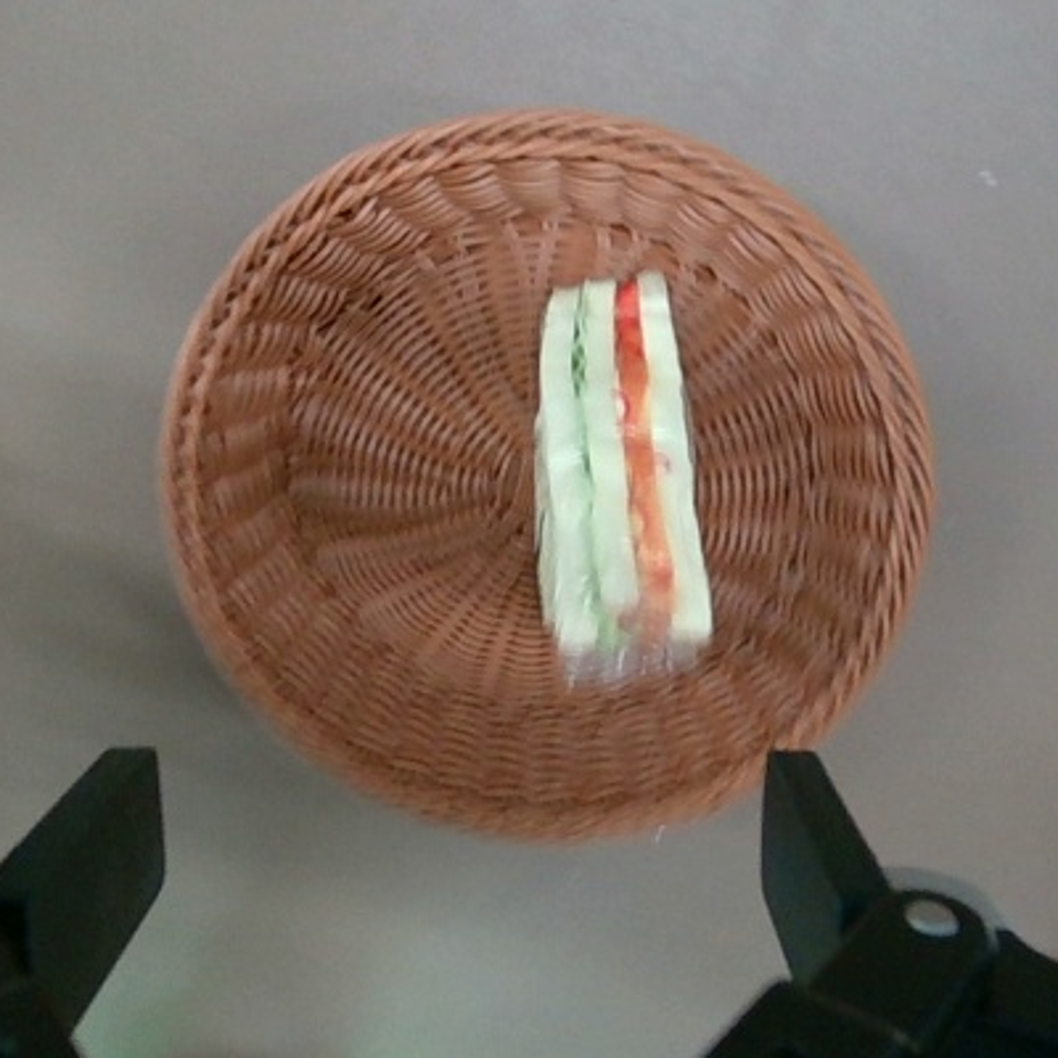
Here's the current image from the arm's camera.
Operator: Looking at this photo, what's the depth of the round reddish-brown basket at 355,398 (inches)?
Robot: Looks like 16.8 inches.
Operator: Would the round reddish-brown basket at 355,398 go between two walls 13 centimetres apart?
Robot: no
